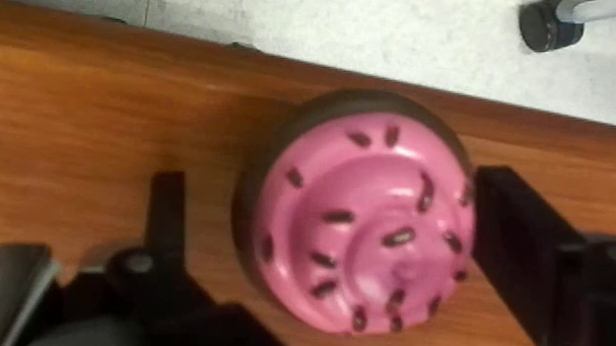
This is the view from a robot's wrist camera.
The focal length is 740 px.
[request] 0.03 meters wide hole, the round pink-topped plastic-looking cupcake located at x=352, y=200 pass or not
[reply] no
